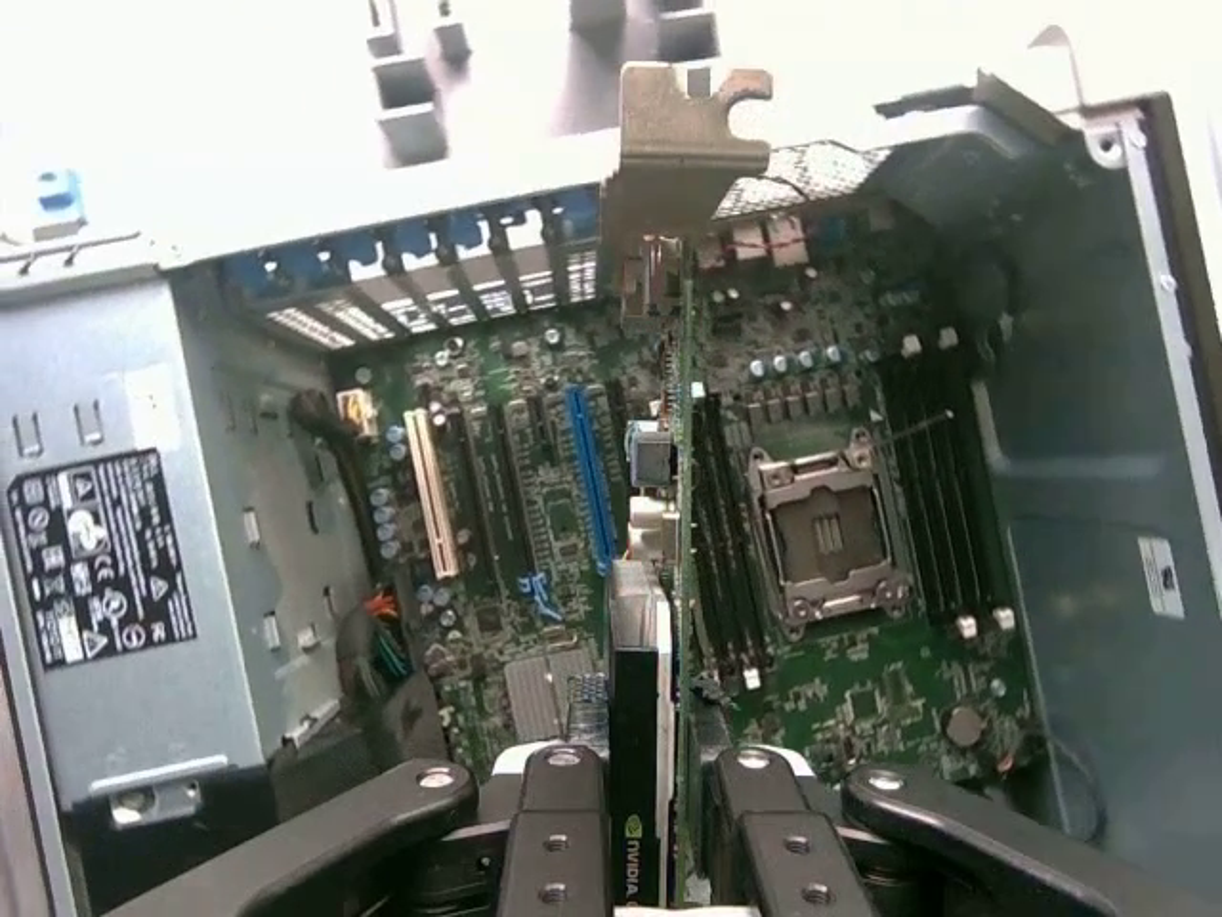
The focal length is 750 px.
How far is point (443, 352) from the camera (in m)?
0.39
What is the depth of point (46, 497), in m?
0.24
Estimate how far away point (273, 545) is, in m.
0.29
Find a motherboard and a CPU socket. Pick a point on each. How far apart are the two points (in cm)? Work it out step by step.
Motherboard: at (854, 639), depth: about 39.5 cm
CPU socket: at (821, 524), depth: about 39.2 cm
Difference across the image: about 6.3 cm
Depth difference = 39.5 - 39.2 = 0.3 cm
Straight-line distance = sqrt(difference across the image^2 + depth difference^2) = sqrt(6.3^2 + 0.3^2) = 6.3 cm
